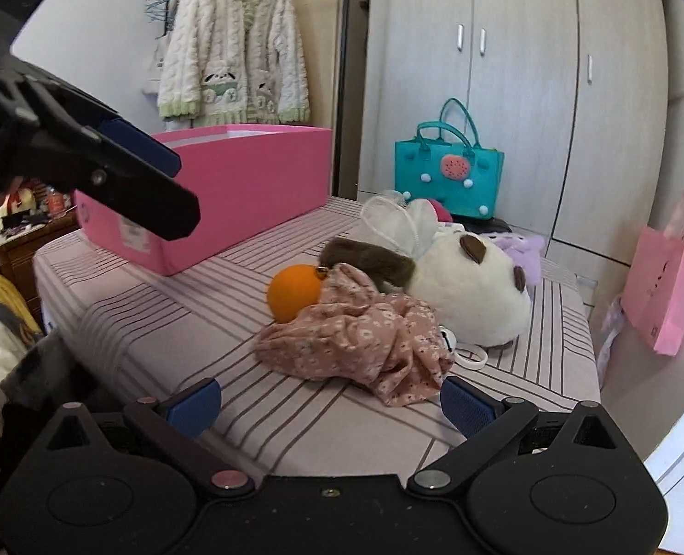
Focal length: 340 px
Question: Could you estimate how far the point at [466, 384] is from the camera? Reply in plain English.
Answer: Measured from the camera, the point at [466, 384] is 0.114 meters away.

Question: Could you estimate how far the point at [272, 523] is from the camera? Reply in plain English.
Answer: Measured from the camera, the point at [272, 523] is 0.042 meters away.

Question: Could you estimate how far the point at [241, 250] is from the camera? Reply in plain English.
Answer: Measured from the camera, the point at [241, 250] is 0.330 meters away.

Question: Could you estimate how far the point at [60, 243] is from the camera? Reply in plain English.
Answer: Measured from the camera, the point at [60, 243] is 0.328 meters away.

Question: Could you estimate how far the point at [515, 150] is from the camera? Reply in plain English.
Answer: Measured from the camera, the point at [515, 150] is 0.932 meters away.

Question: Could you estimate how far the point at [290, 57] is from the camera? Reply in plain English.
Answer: Measured from the camera, the point at [290, 57] is 1.064 meters away.

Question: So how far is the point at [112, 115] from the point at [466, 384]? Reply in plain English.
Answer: In the real scene, the point at [112, 115] and the point at [466, 384] are separated by 0.224 meters, point to point.

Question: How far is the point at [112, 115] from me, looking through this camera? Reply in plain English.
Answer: The depth of the point at [112, 115] is 0.148 meters.

